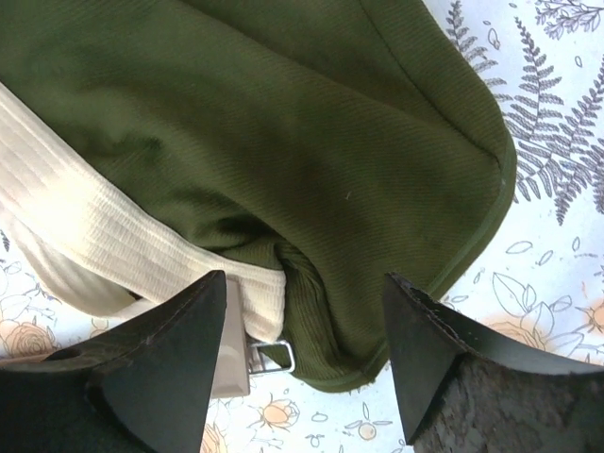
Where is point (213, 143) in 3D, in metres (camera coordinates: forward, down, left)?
(0.181, -0.036, 0.039)

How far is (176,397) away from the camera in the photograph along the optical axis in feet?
0.30

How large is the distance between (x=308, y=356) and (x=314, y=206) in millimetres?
71

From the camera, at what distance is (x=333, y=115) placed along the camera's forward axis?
18.2 cm

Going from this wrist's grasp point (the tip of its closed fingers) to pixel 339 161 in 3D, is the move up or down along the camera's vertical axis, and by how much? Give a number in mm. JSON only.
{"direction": "up", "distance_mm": 48}

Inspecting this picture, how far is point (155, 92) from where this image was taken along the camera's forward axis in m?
0.18

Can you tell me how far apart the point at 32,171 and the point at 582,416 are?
0.21 meters

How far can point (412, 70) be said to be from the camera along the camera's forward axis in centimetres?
17.8

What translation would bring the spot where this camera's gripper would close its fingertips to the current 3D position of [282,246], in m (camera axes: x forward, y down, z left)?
(0.040, -0.010, 0.009)

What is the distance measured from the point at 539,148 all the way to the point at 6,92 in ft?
0.81

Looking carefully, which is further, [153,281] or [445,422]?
[153,281]

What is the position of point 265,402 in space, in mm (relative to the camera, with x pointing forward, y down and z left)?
(215, 93, 19)

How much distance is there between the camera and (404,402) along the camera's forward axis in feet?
0.37

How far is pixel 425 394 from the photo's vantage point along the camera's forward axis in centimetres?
9.2

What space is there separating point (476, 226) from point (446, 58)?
7.3 centimetres

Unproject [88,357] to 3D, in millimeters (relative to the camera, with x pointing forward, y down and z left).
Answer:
(72, 23, 38)

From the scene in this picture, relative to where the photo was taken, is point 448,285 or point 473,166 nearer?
point 473,166

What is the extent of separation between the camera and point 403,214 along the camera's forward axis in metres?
0.18

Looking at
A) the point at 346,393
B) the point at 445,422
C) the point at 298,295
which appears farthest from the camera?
the point at 346,393

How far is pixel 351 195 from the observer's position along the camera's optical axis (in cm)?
18.4

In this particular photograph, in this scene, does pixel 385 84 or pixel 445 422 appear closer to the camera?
pixel 445 422

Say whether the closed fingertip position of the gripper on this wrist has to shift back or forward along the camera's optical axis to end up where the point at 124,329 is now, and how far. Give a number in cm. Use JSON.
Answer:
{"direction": "back", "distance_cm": 5.9}

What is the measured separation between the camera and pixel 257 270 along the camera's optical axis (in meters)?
0.19

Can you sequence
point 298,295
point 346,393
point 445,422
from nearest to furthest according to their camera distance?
1. point 445,422
2. point 298,295
3. point 346,393

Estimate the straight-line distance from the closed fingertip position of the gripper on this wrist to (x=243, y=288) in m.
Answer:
0.06

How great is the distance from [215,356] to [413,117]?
126 mm

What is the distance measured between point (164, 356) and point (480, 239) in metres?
0.14
